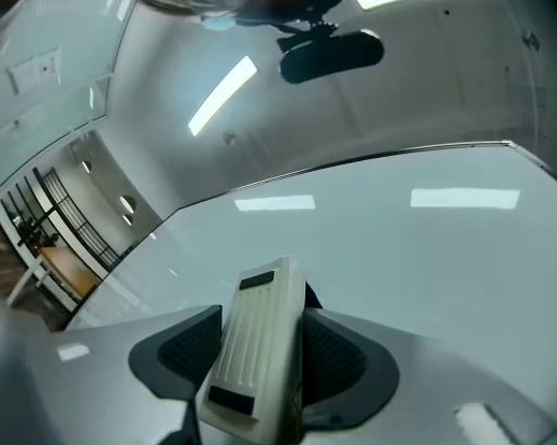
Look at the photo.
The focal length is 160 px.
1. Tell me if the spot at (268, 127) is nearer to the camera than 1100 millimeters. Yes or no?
No.
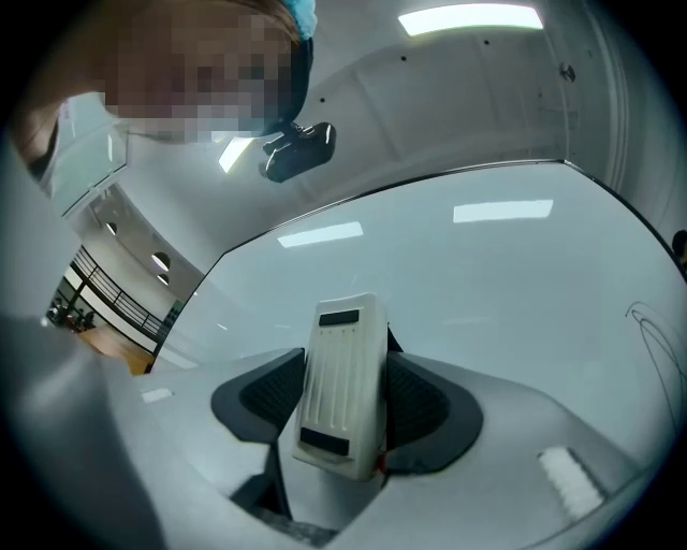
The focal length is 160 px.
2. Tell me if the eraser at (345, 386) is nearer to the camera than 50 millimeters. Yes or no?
No.
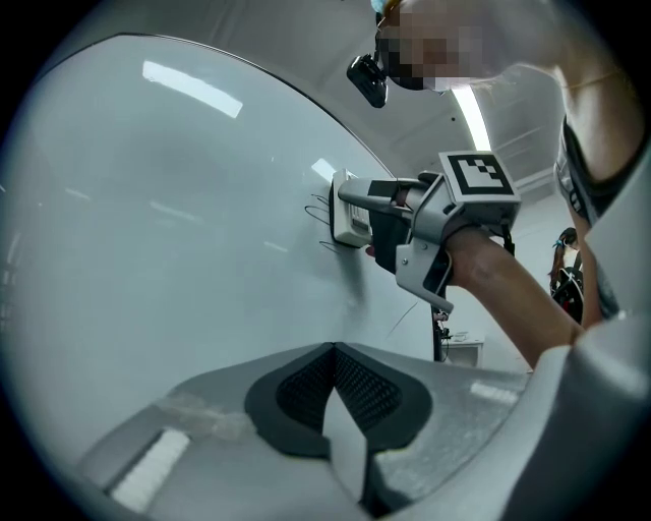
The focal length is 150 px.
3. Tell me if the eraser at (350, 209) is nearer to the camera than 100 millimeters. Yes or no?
No.
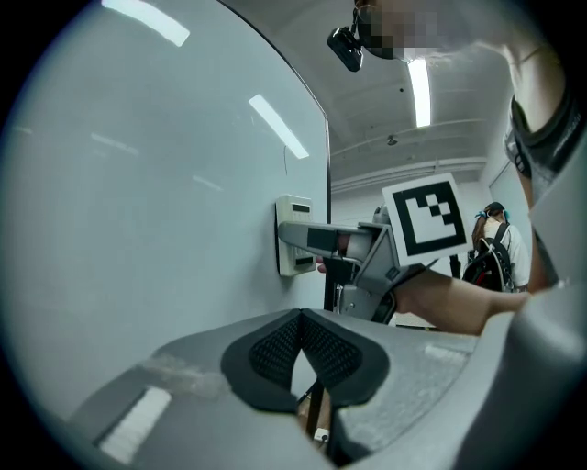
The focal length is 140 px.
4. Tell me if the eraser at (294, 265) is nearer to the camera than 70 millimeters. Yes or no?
No.
